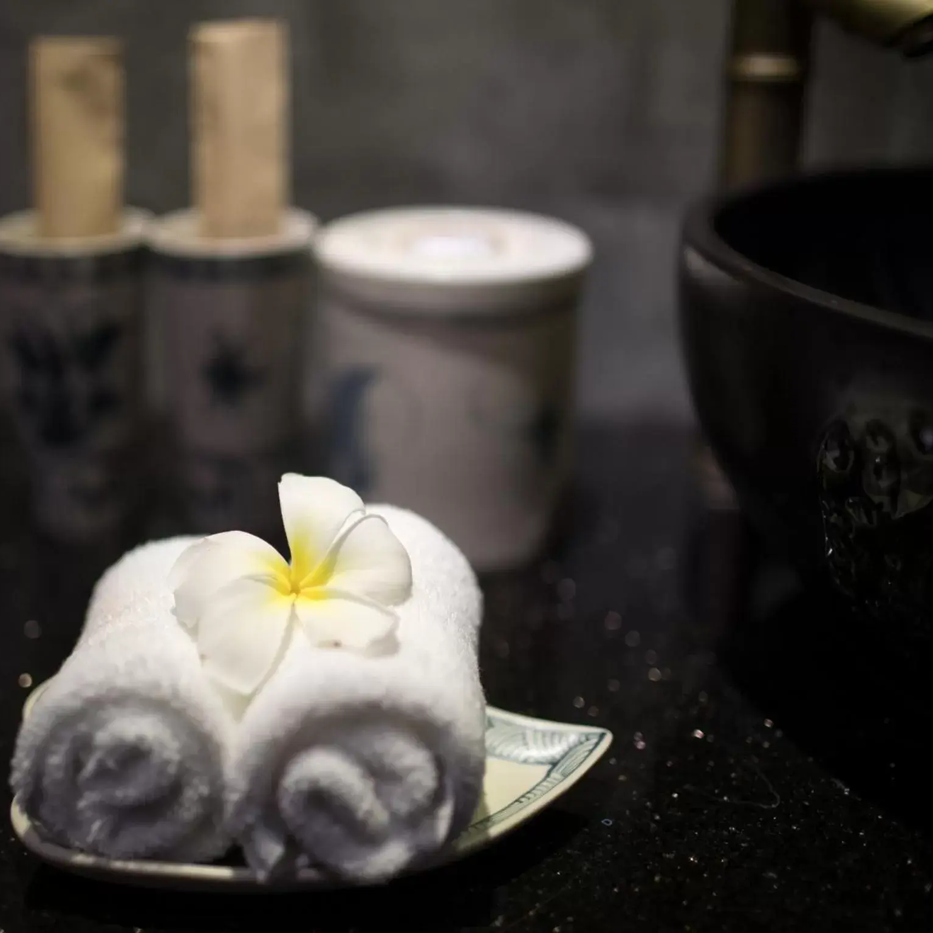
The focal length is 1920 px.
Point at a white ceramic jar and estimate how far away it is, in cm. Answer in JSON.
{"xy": [452, 367], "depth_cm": 71.0}
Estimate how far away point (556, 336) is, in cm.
72.1
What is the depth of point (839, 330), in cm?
56.6
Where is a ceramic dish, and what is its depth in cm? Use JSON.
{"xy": [502, 806], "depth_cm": 57.8}
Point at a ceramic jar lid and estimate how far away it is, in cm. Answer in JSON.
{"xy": [452, 260], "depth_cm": 71.6}
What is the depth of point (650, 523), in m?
0.792
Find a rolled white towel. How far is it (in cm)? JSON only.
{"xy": [370, 734], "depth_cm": 53.7}
